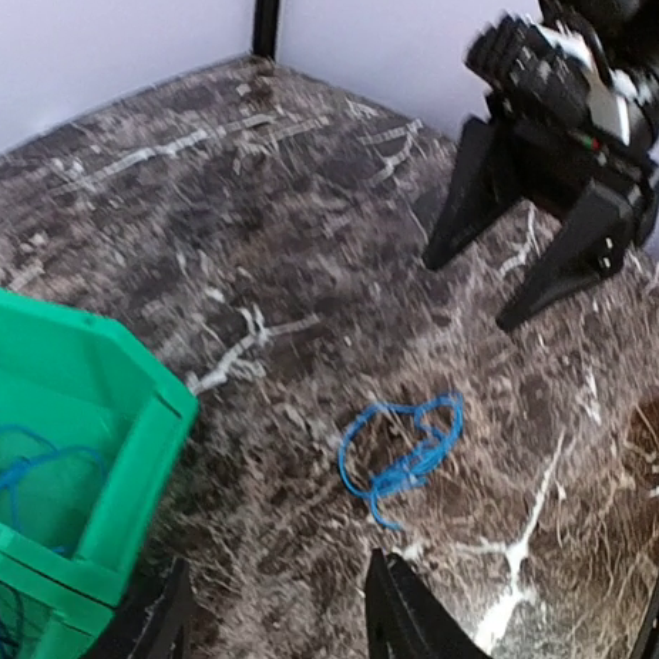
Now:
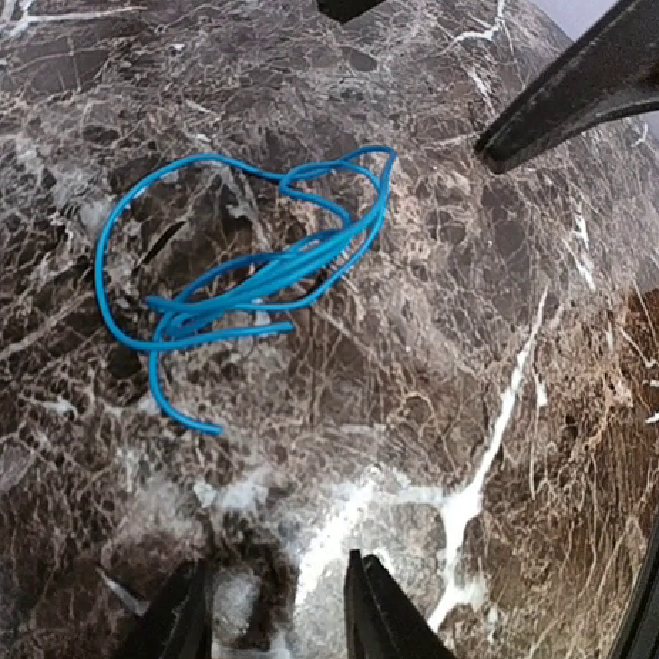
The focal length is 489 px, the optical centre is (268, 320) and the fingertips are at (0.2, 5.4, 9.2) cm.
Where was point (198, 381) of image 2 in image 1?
[389, 507]
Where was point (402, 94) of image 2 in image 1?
[468, 336]
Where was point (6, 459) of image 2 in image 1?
[314, 547]
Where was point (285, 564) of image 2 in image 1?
[433, 580]
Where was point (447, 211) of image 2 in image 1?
[498, 404]
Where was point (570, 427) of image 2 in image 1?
[583, 507]
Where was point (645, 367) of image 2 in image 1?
[646, 461]
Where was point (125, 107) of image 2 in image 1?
[333, 384]
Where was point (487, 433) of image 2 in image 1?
[528, 515]
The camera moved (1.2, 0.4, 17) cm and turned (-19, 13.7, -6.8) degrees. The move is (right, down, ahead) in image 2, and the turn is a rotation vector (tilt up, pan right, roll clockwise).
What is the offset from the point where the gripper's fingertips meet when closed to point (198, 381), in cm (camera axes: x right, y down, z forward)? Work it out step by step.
In image 1: (389, 507)
Lens distortion: too large to triangulate
Depth ≈ 11.8 cm
Right of the camera = (x - centre x) * depth / focal length = (198 - 268) * 11.8 / 489 = -1.7 cm
Down from the camera = (y - centre y) * depth / focal length = (381 - 320) * 11.8 / 489 = 1.5 cm
From the fingertips = (right, down, depth) - fingertips = (-1.7, 1.5, 11.8) - (0.2, 5.4, 9.2) = (-1.9, -3.9, 2.6) cm
Between the fingers? no
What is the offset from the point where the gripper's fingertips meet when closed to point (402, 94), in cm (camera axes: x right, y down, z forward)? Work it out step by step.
In image 1: (468, 336)
Lens distortion: too large to triangulate
Depth ≈ 18.7 cm
Right of the camera ≈ 5.7 cm
Down from the camera ≈ -9.6 cm
From the fingertips = (right, down, depth) - fingertips = (5.7, -9.6, 18.7) - (0.2, 5.4, 9.2) = (5.5, -15.0, 9.5) cm
Between the fingers? no
